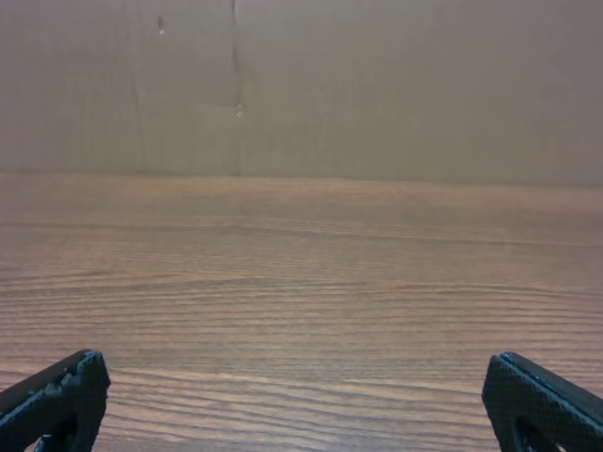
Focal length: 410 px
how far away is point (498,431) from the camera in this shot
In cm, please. 9.1
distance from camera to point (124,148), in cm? 62.1
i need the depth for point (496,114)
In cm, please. 58.1
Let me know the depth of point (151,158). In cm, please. 62.7
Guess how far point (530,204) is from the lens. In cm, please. 56.8
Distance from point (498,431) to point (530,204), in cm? 55.6
